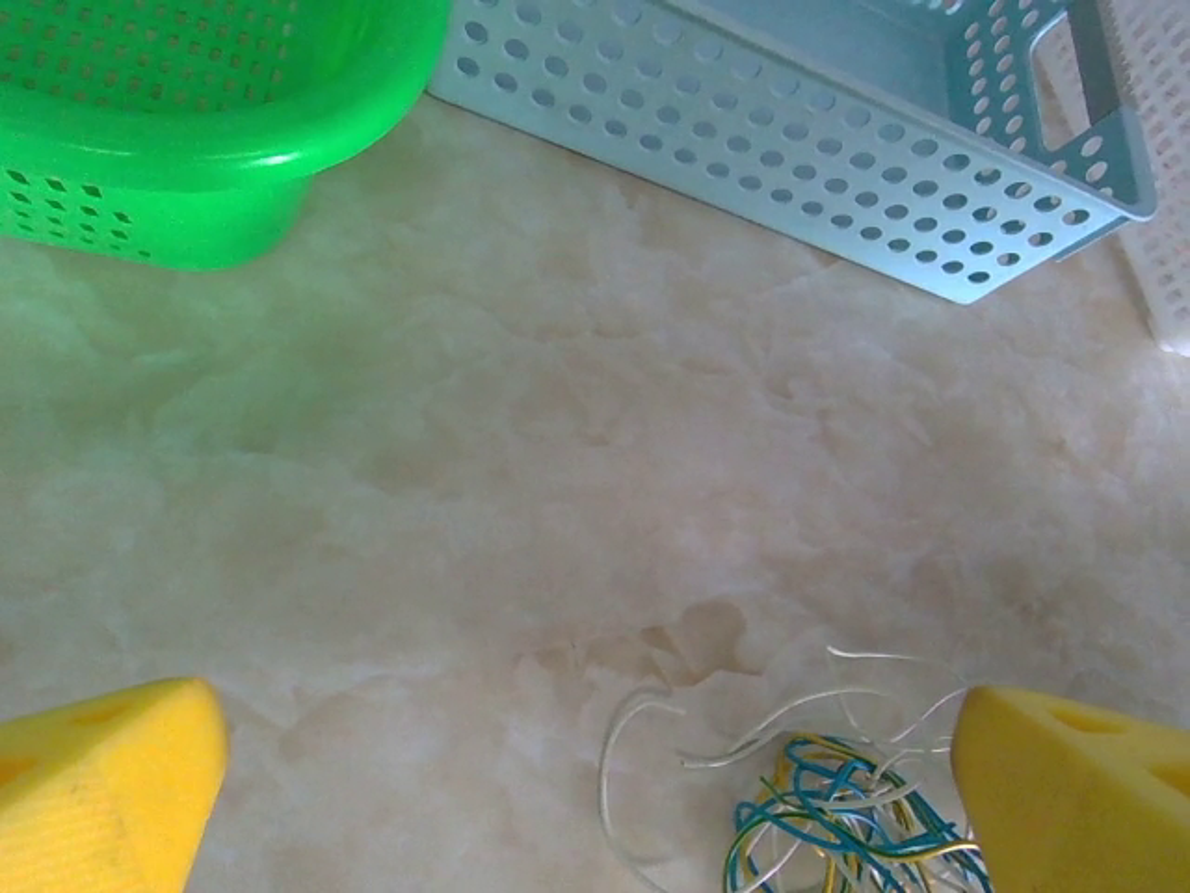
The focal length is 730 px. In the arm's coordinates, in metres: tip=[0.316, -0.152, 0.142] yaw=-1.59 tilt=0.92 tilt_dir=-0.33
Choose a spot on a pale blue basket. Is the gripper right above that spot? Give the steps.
Pale blue basket: at (869, 129)
Going straight down, the gripper lands at: (412, 744)
Gap right in the image ≈ 0.128 m
Gap up in the image ≈ 0.205 m
Image right, in the arm's axes = (cos(yaw), sin(yaw)) = (cos(-1.59), sin(-1.59)) = (-0.019, -1.000)
Image up, in the arm's axes = (-sin(yaw), cos(yaw)) = (1.000, -0.019)
Move = gap right · image right + gap up · image up = 0.128 · (-0.019, -1.000) + 0.205 · (1.000, -0.019) = (0.203, -0.132) m
Goal = tip + move = (0.316, -0.152) + (0.203, -0.132) = (0.519, -0.284) m
Distance to move = √(0.203² + (-0.132)²) = 0.242 m
Lined up (within 0.02 m)? 0.242 ≥ 0.02, so no
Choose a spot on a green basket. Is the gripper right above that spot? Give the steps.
Green basket: at (171, 125)
Going straight down, the gripper lands at: (412, 744)
Gap right in the image ≈ -0.073 m
Gap up in the image ≈ 0.105 m
Image right, in the arm's axes = (cos(yaw), sin(yaw)) = (cos(-1.59), sin(-1.59)) = (-0.019, -1.000)
Image up, in the arm's axes = (-sin(yaw), cos(yaw)) = (1.000, -0.019)
Move = gap right · image right + gap up · image up = -0.073 · (-0.019, -1.000) + 0.105 · (1.000, -0.019) = (0.106, 0.071) m
Goal = tip + move = (0.316, -0.152) + (0.106, 0.071) = (0.422, -0.081) m
Distance to move = √(0.106² + 0.071²) = 0.128 m
Lined up (within 0.02 m)? 0.128 ≥ 0.02, so no
